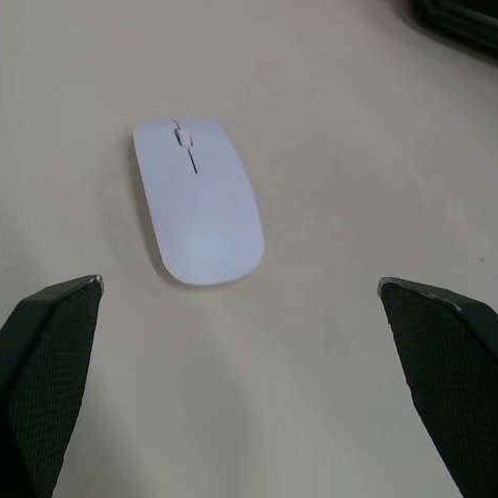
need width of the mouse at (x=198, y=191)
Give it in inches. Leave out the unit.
2.2
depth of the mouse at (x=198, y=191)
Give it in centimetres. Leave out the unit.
21.6
